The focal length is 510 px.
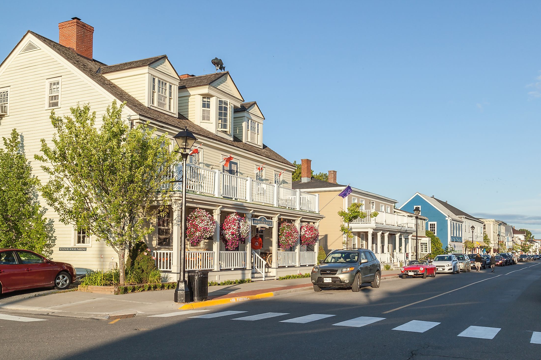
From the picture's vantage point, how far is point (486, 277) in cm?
3385

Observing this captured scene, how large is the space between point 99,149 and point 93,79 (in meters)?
6.33

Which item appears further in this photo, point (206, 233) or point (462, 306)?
point (206, 233)

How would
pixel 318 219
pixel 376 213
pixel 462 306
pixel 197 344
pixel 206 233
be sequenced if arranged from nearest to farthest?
pixel 197 344 < pixel 462 306 < pixel 206 233 < pixel 318 219 < pixel 376 213

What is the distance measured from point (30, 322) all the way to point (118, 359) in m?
5.08

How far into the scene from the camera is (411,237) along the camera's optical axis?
60065mm

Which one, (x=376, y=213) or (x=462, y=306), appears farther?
(x=376, y=213)

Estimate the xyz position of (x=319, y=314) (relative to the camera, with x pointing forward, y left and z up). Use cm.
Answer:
(1333, -128, -350)

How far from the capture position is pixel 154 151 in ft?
59.0

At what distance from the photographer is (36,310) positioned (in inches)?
550

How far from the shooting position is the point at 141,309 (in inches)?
556

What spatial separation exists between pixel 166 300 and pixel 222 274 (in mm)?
6422

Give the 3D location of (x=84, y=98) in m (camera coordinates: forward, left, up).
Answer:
(22.64, 8.23, 3.62)

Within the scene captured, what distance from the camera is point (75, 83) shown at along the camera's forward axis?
22.9 m

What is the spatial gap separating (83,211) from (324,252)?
2261cm

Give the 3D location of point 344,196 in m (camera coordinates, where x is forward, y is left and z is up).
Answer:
(36.78, -5.34, -1.21)

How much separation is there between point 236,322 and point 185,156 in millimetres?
6175

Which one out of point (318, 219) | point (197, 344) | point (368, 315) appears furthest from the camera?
point (318, 219)

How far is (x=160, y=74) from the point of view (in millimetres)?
24422

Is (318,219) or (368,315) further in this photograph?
(318,219)

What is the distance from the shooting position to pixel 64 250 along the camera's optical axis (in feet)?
72.0

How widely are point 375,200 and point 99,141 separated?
3652 centimetres

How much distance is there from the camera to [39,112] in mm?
23608
